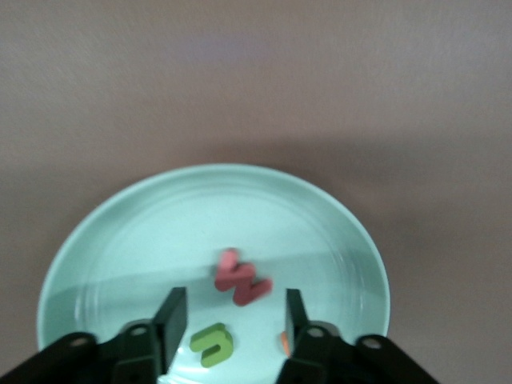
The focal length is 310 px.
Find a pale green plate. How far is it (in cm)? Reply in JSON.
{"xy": [157, 238], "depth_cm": 17.8}
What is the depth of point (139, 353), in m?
0.104
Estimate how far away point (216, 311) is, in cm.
19.6
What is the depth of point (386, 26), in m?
0.170
